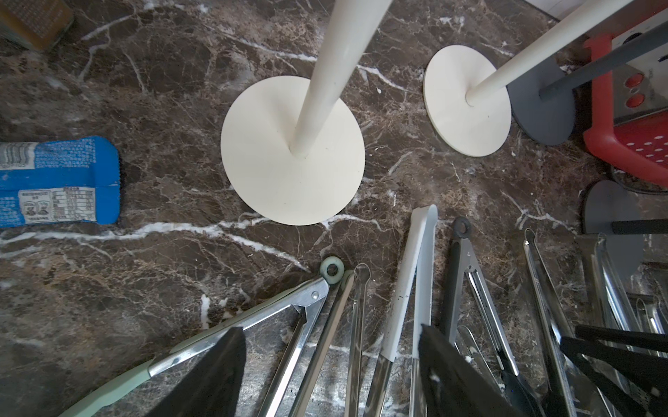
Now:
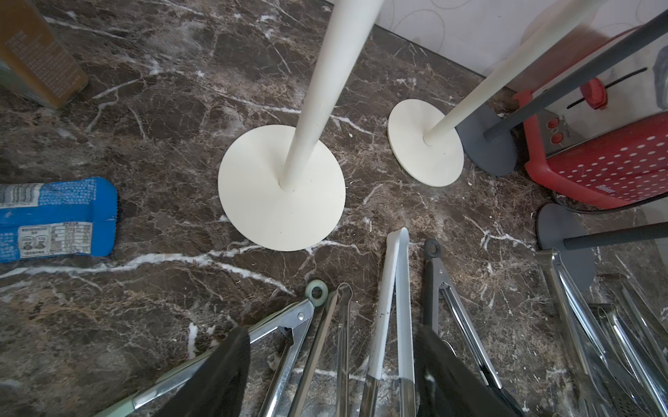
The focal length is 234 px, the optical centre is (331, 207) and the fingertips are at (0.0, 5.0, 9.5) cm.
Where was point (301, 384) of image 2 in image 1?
[313, 359]
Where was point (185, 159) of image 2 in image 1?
[190, 117]
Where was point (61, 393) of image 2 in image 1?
[83, 354]
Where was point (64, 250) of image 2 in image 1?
[68, 216]
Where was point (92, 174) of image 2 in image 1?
[90, 132]
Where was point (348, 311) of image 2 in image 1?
[364, 290]
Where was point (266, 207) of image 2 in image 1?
[275, 176]
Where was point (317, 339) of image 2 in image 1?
[332, 317]
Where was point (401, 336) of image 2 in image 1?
[418, 317]
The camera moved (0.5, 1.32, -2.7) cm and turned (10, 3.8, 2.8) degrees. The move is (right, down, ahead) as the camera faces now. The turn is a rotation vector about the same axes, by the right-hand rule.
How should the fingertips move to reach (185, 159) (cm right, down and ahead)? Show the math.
Same point in image 1: (190, 117)
Lens distortion: small
With the camera's turn undone = (190, 117) rotated by (-10, -3.8, -2.8) degrees = (172, 166)
Shift in x = 172 - 185 = -13 px
Pixels from centre = 172 - 331 = -159 px
Depth = (focal length · move right - pixels from centre · move ahead) / shift = (234 · 0.5 - (-159) · (-2.7)) / (-13) = (117 - 429.3) / (-13) = -312.3 / (-13) = 24.0 cm
Right of the camera ≈ -15.0 cm
Down from the camera ≈ -4.6 cm
From the fingertips = (right, down, depth) - fingertips = (-15.0, -4.6, 24.0) - (0.0, 5.0, 9.5) = (-15.0, -9.6, 14.5) cm
Would closing now pinch that exact spot? no
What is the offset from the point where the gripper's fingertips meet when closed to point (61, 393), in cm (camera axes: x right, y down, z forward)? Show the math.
Same point in image 1: (83, 354)
Lens distortion: small
With the camera's turn undone = (83, 354) rotated by (-10, -3.8, -2.8) degrees = (14, 452)
Shift in y = 452 - 393 = 59 px
Pixels from centre = 452 - 207 = 245 px
Depth = (focal length · move down - pixels from centre · move ahead) / shift = (234 · 1.32 - 245 · (-2.7)) / 59 = (308.88 - (-661.5)) / 59 = 970.38 / 59 = 16.4 cm
Right of the camera ≈ -19.0 cm
Down from the camera ≈ 12.2 cm
From the fingertips = (right, down, depth) - fingertips = (-19.0, 12.2, 16.4) - (0.0, 5.0, 9.5) = (-19.0, 7.2, 6.9) cm
Would closing now pinch that exact spot? no
